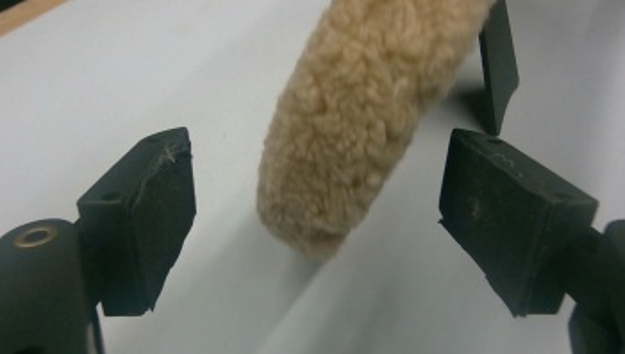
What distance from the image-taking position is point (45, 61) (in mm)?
278

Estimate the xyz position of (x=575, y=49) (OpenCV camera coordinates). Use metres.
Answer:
(0.168, -0.082, 0.253)

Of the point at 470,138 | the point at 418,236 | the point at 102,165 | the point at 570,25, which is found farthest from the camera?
the point at 570,25

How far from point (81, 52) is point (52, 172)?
125 millimetres

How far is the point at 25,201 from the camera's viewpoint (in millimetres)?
194

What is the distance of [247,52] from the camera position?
271mm

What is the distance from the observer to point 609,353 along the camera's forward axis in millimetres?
67

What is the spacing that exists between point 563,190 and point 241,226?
131mm

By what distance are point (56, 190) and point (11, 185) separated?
0.028m

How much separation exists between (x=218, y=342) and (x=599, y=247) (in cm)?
12.4

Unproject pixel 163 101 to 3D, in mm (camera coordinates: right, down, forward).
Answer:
(-95, -48, 241)

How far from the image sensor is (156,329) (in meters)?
0.149

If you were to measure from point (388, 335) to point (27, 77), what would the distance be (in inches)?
11.49

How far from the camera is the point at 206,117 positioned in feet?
0.752

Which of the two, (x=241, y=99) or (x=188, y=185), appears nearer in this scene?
(x=188, y=185)

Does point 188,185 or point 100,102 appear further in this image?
point 100,102

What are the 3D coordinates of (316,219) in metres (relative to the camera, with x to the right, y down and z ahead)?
(0.001, 0.010, 0.098)

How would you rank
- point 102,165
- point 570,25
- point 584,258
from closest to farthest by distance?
point 584,258
point 102,165
point 570,25

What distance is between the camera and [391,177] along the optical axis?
19.4cm

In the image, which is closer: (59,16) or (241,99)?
(241,99)

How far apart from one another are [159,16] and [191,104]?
0.127 metres

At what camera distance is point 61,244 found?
6.9 cm

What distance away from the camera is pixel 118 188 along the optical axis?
3.05 inches
